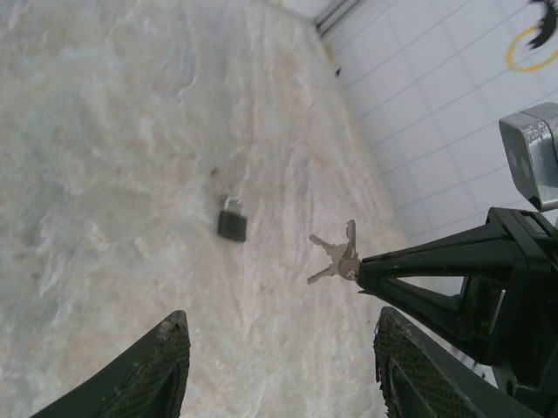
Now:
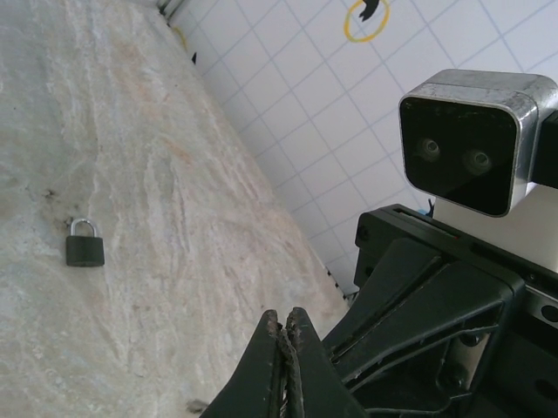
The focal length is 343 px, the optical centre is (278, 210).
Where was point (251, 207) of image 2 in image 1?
[371, 222]
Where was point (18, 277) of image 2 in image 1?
[183, 234]
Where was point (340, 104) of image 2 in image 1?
[485, 134]
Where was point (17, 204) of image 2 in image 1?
[191, 174]
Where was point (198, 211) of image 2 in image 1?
[324, 214]
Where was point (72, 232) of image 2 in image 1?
[225, 208]
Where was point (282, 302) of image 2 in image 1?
hidden
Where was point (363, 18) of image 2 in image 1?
[532, 46]
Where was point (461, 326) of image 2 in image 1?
on the gripper
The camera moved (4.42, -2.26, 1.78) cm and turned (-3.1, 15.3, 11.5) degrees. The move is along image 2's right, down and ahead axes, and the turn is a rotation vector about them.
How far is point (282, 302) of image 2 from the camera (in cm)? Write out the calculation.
In image 1: hidden, so can't triangulate
Estimated depth ≈ 52.3 cm
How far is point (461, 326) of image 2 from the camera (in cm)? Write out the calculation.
In image 1: it moves with the camera, so can't triangulate
Estimated depth ≈ 11.1 cm
